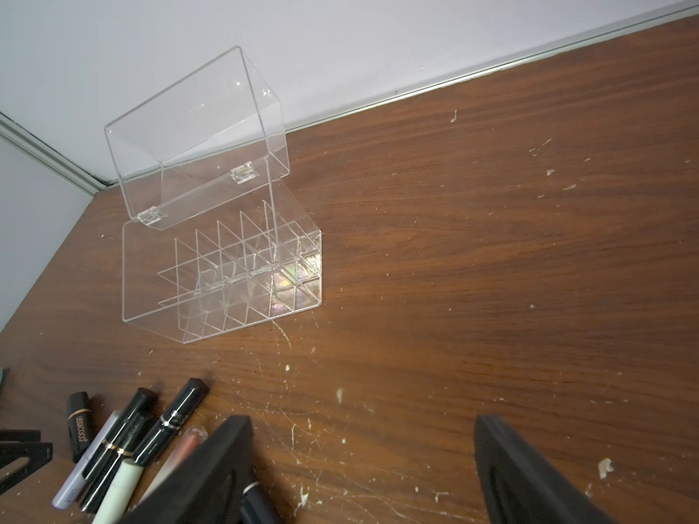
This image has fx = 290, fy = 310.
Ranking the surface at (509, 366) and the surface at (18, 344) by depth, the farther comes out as the surface at (18, 344).
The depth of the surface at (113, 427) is 0.292 meters.
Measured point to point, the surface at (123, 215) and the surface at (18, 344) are 0.260 meters apart.
